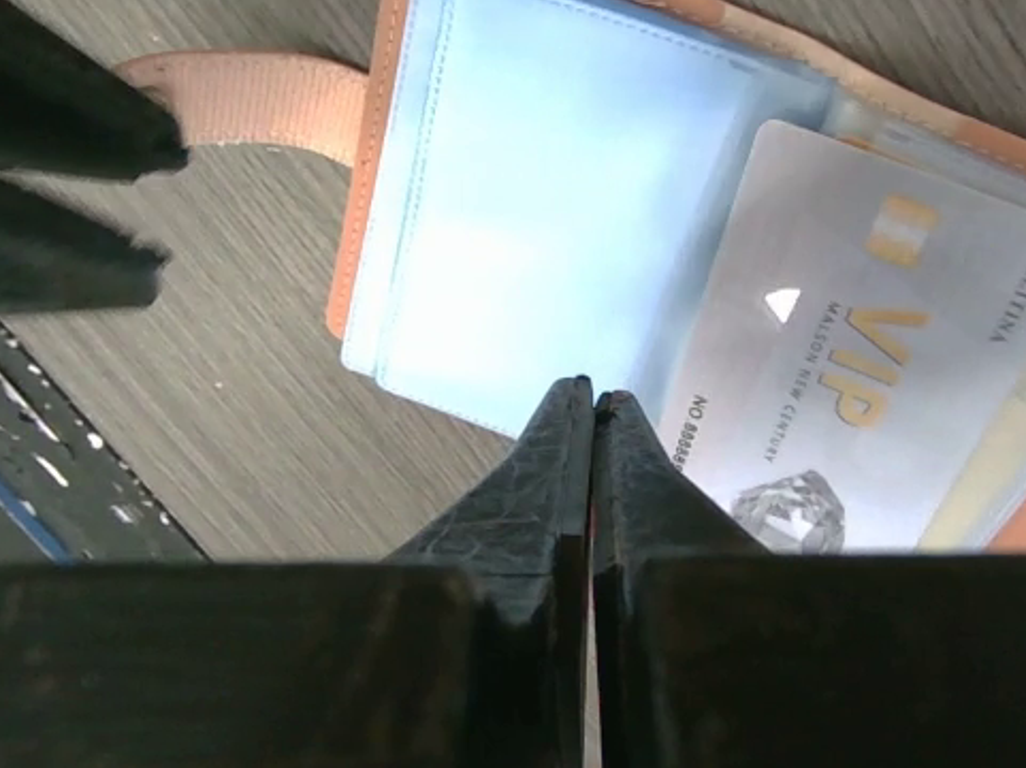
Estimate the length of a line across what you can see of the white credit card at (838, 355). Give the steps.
Actual size ≈ 5.4 cm
Edge pixels: (701, 307), (994, 411)
Size in pixels = √((994 - 701)² + (411 - 307)²) = 311 px
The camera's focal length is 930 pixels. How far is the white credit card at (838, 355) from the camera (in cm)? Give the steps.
Depth = focal length · actual size / size in pixels = 930 · 5.4 / 311 = 16.1 cm
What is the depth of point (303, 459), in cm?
24.5
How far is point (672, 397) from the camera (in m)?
0.182
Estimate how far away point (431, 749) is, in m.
0.033
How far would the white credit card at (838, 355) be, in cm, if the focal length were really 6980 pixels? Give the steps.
Depth = focal length · actual size / size in pixels = 6980 · 5.4 / 311 = 121.2 cm
